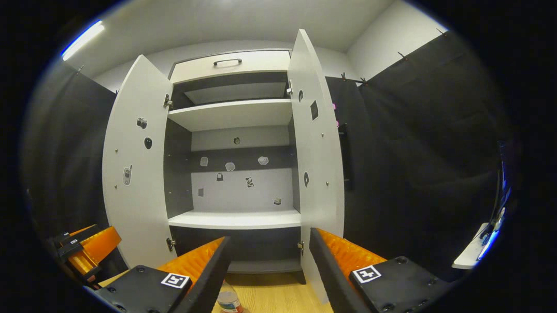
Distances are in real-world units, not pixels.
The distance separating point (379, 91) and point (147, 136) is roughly 149.8 centimetres.
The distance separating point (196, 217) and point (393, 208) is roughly 121.8 centimetres.
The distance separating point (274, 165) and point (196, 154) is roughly 41.1 centimetres.
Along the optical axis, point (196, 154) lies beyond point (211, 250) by 67.9 centimetres.
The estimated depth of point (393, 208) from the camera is 92.2 centimetres.
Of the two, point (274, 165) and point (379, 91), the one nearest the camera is point (274, 165).
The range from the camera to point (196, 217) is 57.5 centimetres.
